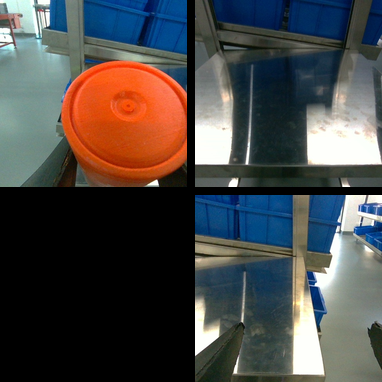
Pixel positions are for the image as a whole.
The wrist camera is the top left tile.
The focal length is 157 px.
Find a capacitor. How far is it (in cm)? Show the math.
Pixel: (129, 124)
Endpoints: (102, 63), (156, 179)
Span in pixels = √((156 - 102)² + (179 - 63)²) = 128 px
Real span ≈ 5.1 cm
Depth = focal length · real span / span in pixels = 157 · 5.1 / 128 = 6.3 cm
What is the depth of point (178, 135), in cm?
6.0
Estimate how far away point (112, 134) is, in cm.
6.1
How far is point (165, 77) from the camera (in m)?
0.067
